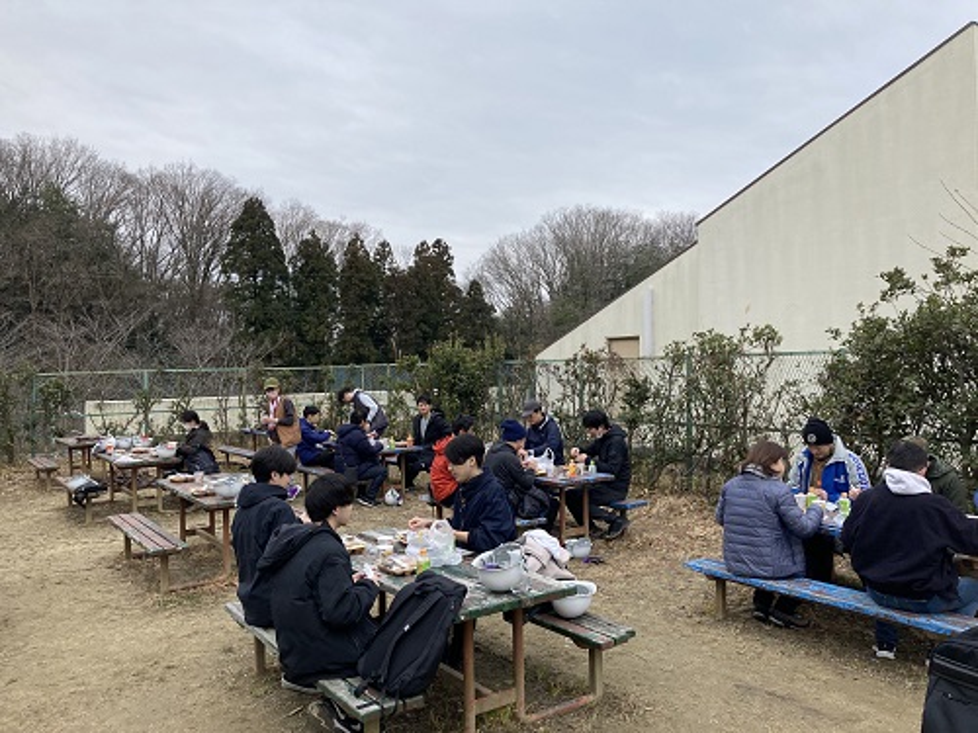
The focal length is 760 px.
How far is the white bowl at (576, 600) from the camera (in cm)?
413.3
